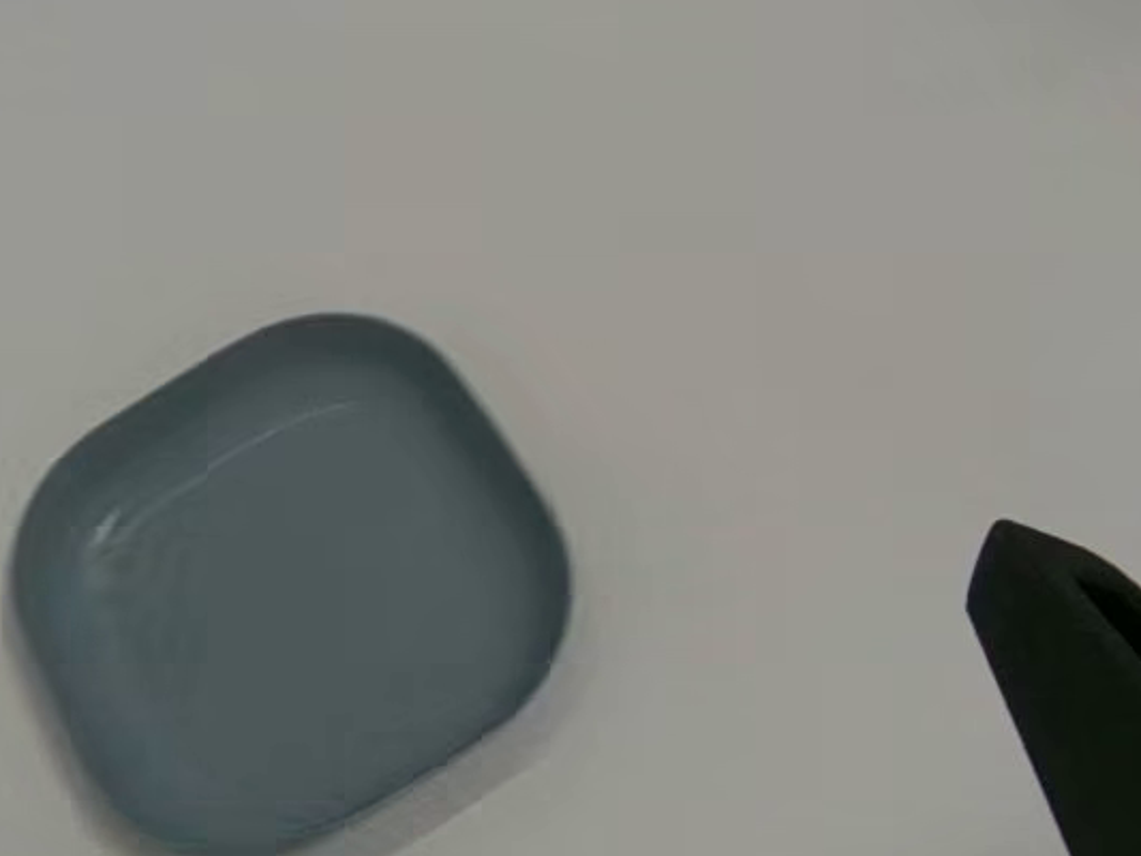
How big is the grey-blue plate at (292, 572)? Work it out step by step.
Actual size ≈ 13.7 cm
Edges: (64, 724), (506, 446)
Size in pixels = √((506 − 64)² + (724 − 446)²) = 522 px
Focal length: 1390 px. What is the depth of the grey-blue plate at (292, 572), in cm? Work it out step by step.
Depth = focal length × actual size ÷ size in pixels = 1390 × 13.7 ÷ 522 = 36.5 cm
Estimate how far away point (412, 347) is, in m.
0.38
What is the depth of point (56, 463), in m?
0.38
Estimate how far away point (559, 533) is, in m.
0.35
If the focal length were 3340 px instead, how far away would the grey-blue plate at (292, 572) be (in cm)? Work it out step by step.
Depth = focal length × actual size ÷ size in pixels = 3340 × 13.7 ÷ 522 = 87.7 cm
